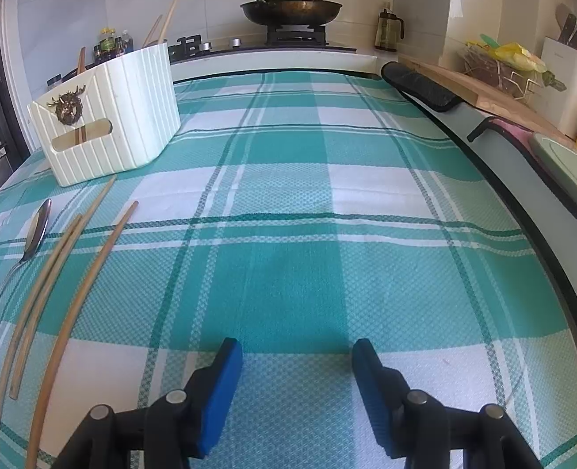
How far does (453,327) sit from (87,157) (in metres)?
0.359

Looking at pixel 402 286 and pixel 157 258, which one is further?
pixel 157 258

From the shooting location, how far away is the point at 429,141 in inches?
11.47

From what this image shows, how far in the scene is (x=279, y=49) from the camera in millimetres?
576

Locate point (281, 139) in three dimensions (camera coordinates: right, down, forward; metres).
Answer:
(-0.008, -0.102, 0.278)

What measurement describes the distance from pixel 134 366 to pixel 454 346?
0.543ft

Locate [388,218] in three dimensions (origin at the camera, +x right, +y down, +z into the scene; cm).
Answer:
(7.1, -1.3, 18.3)

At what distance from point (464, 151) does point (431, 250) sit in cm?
20.2

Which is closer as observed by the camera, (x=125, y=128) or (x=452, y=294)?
(x=452, y=294)

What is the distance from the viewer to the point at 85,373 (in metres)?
0.103

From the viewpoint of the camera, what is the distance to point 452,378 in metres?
0.100

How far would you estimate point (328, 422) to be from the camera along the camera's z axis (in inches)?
3.61

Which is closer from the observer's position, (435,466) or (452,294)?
(435,466)

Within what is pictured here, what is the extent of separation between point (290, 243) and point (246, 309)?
5.2 centimetres

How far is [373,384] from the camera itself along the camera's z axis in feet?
0.253

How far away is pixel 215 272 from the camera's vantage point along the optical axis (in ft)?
0.501

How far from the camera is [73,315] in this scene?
12.7 centimetres
